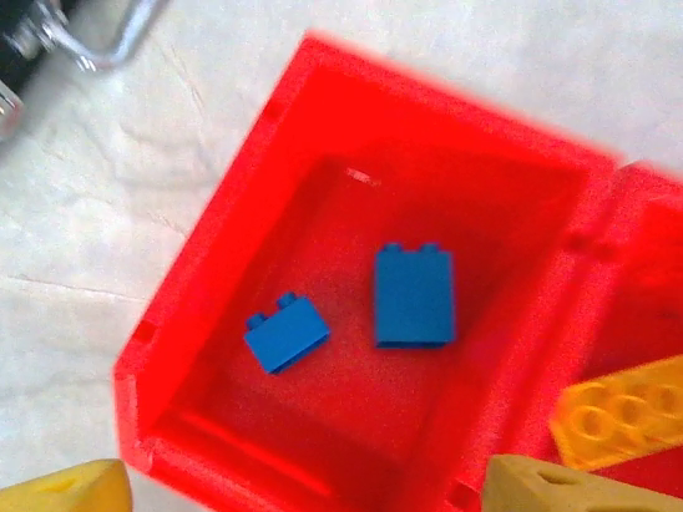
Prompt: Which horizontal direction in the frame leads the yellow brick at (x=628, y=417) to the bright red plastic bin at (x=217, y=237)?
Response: Left

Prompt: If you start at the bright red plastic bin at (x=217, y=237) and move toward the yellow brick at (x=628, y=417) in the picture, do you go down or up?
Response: Down

